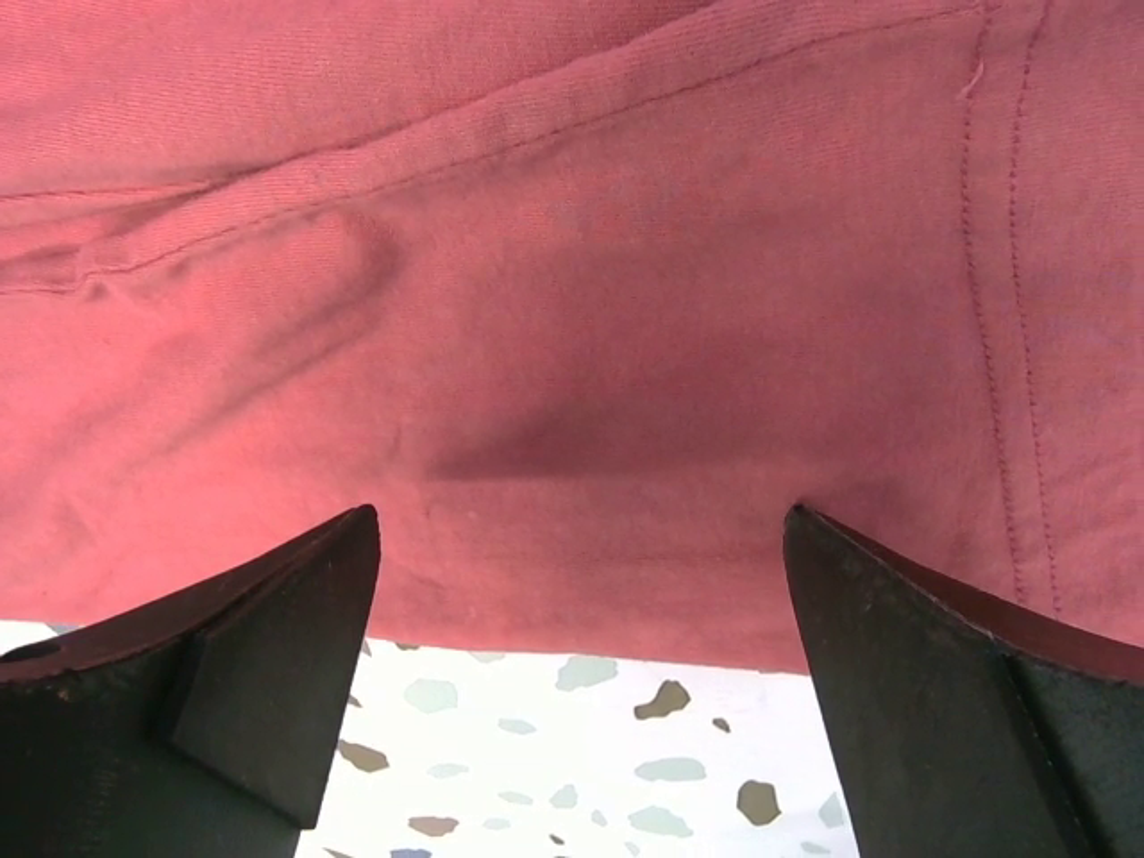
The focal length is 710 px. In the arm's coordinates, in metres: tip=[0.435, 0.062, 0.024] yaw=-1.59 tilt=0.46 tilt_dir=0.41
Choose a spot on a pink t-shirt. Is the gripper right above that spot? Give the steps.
Pink t-shirt: pixel (578, 285)
Going straight down, the gripper lands at: (591, 495)
Gap right in the picture ≈ -0.002 m
Gap up in the picture ≈ 0.049 m
Picture right, in the arm's axes = (cos(yaw), sin(yaw)) = (cos(-1.59), sin(-1.59)) = (-0.019, -1.000)
Picture up, in the arm's axes = (-sin(yaw), cos(yaw)) = (1.000, -0.019)
Move = gap right × picture right + gap up × picture up = -0.002 × (-0.019, -1.000) + 0.049 × (1.000, -0.019) = (0.049, 0.001) m
Target = tip + move = (0.435, 0.062) + (0.049, 0.001) = (0.484, 0.063) m
Distance to move = √(0.049² + 0.001²) = 0.049 m
Lined up (within 0.02 m)? 0.049 ≥ 0.02, so no
